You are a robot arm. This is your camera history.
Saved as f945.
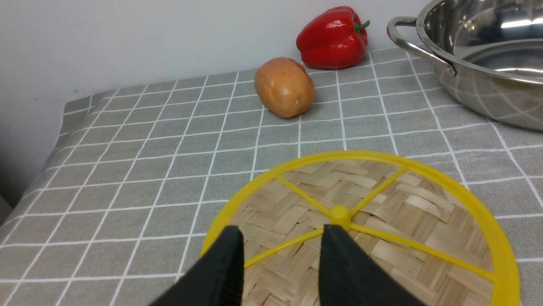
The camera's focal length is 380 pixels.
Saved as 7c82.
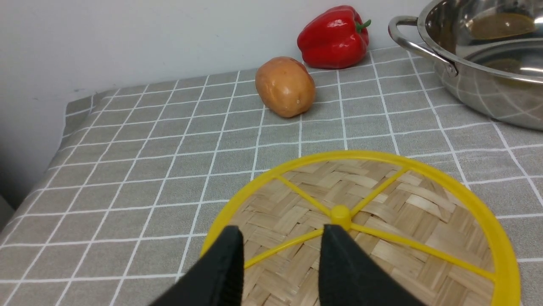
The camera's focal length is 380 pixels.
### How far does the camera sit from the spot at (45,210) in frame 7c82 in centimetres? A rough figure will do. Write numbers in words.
thirty-eight centimetres

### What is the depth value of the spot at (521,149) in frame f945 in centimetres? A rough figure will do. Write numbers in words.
thirty-four centimetres

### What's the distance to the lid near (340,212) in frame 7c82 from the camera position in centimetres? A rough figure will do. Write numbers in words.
twenty-nine centimetres

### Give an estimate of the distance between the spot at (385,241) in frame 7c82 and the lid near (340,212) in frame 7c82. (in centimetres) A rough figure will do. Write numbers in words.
four centimetres

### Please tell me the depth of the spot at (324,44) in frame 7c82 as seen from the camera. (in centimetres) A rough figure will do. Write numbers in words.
forty-eight centimetres

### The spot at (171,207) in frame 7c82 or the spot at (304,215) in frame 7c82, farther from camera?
the spot at (171,207) in frame 7c82

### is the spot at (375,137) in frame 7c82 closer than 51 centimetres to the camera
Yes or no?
yes

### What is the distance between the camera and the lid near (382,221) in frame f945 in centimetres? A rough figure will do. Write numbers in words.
twenty-nine centimetres

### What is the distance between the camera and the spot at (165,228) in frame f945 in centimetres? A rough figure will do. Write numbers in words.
thirty-three centimetres

